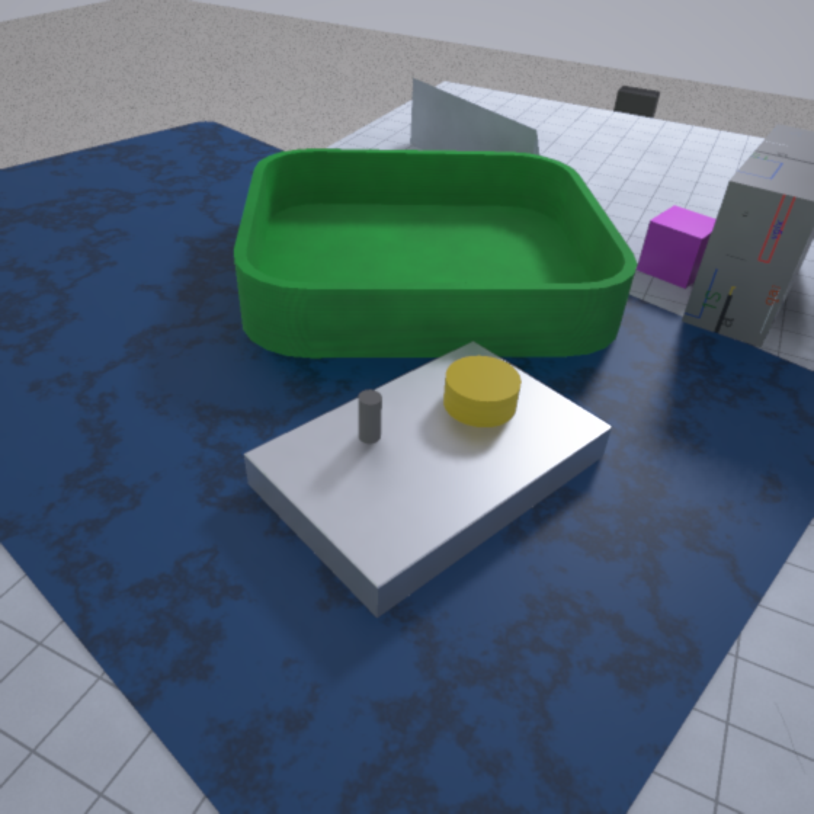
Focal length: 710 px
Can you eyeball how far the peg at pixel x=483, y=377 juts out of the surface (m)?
0.015 m

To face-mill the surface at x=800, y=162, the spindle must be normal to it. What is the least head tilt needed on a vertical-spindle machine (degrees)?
0°

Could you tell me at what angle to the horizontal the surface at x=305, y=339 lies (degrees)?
90°

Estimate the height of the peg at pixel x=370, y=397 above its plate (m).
0.021 m

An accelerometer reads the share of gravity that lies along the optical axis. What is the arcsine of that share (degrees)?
39°

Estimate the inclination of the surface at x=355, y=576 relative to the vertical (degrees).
1°

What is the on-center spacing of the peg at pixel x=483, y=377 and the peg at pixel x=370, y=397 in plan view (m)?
0.055 m

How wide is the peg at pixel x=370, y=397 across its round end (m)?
0.010 m

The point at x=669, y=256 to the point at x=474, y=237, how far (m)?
0.127 m

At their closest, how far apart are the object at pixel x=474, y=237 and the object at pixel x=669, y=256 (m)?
0.031 m

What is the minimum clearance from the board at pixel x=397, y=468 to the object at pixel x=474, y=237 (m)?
0.011 m

